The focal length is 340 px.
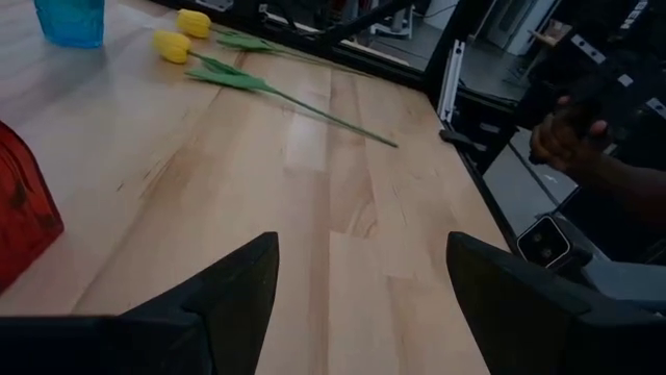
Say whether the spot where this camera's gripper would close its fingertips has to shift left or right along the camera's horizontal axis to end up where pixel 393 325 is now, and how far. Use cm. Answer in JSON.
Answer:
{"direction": "right", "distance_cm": 3.0}

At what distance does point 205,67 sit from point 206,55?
4.1 centimetres

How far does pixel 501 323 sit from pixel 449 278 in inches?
8.55

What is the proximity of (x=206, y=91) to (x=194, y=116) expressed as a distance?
0.062 m

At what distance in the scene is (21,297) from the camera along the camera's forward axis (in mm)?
169

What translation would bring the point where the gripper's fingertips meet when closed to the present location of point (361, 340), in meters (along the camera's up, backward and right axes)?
(-0.076, -0.104, 0.007)

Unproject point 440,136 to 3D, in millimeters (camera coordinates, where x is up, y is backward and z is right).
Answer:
(81, -511, 160)

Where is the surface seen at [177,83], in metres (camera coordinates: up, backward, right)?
(0.120, -0.378, -0.178)

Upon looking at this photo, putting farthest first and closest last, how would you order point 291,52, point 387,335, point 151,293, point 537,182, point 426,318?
point 537,182
point 291,52
point 426,318
point 387,335
point 151,293

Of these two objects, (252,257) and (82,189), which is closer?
(252,257)

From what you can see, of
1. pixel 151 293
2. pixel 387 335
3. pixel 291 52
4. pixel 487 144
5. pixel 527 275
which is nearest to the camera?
pixel 527 275

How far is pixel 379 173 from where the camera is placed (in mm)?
375

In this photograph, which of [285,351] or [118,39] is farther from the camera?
[118,39]

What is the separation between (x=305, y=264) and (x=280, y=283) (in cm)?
2.7

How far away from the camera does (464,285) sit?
3.69 inches

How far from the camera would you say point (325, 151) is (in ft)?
1.221

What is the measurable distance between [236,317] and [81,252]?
7.01 inches

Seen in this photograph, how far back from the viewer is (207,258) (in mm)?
222

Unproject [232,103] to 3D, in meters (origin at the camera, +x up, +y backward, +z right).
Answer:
(0.099, -0.384, -0.117)

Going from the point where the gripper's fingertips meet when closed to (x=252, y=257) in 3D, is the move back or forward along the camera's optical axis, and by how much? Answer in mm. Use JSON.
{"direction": "back", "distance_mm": 26}

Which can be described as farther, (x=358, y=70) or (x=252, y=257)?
(x=358, y=70)

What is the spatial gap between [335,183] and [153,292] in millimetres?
186

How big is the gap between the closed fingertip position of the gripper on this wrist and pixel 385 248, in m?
0.182

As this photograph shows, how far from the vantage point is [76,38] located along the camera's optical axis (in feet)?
1.218

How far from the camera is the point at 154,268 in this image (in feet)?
0.671

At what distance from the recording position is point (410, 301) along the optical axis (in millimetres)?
251

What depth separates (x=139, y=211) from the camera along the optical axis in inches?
9.14
